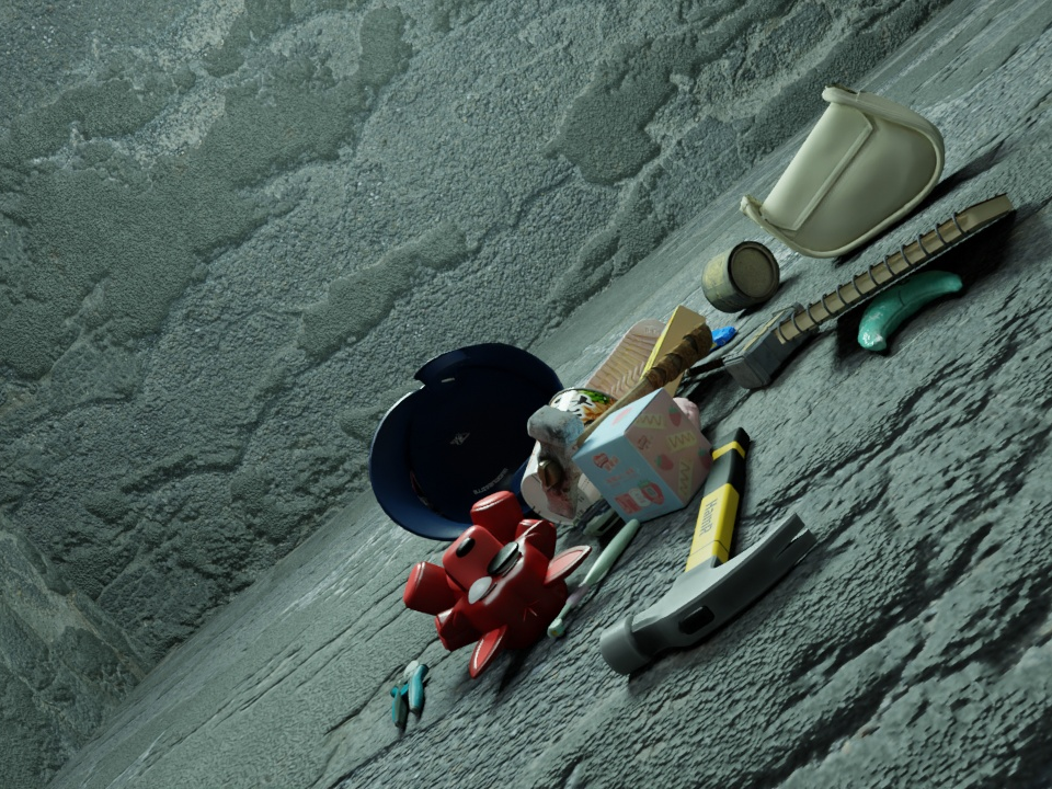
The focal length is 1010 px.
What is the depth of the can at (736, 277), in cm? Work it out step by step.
Edge pixels: (701, 278), (780, 278)
True size across the view ≈ 11.2 cm
Size in the image = 780 - 701 = 79 px
Distance from the camera = focal length · true size / size in the image = 1010 · 11.2 / 79 = 143.2 cm
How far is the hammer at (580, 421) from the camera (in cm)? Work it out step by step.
Edge pixels: (705, 323), (552, 517)
True size across the view ≈ 27.3 cm
Size in the image = √((705 - 552)² + (517 - 323)²) = 247 px
Distance from the camera = focal length · true size / size in the image = 1010 · 27.3 / 247 = 111.6 cm
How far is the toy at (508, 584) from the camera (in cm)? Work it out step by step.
Edge pixels: (591, 547), (469, 673)
True size across the view ≈ 17.0 cm
Size in the image = √((591 - 469)² + (673 - 547)²) = 175 px
Distance from the camera = focal length · true size / size in the image = 1010 · 17.0 / 175 = 98.1 cm
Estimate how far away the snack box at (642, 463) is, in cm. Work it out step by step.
Edge pixels: (590, 480), (684, 399)
True size across the view ≈ 12.2 cm
Size in the image = √((684 - 590)² + (480 - 399)²) = 124 px
Distance from the camera = focal length · true size / size in the image = 1010 · 12.2 / 124 = 99.4 cm
